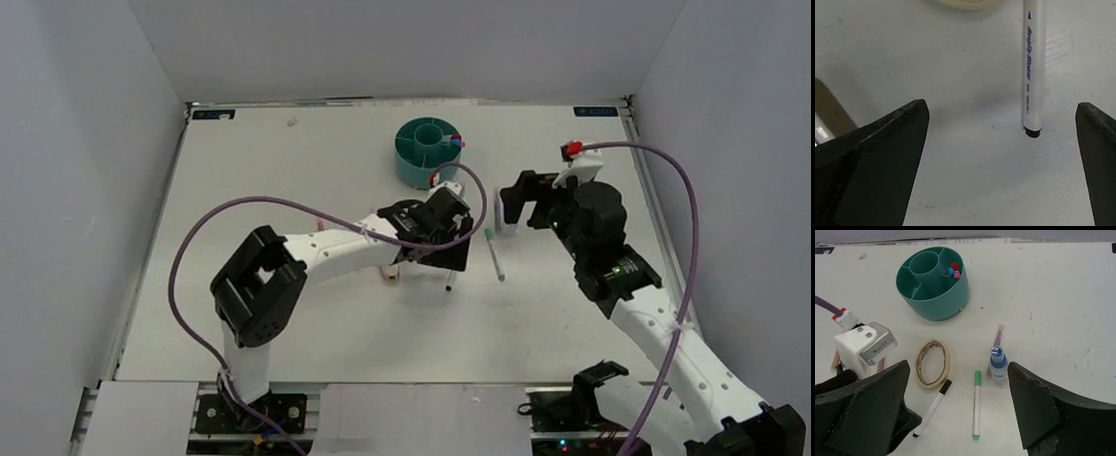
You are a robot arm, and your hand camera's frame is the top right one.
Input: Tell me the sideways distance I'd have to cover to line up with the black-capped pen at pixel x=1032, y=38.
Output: right 0.7in
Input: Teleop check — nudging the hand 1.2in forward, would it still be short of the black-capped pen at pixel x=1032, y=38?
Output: yes
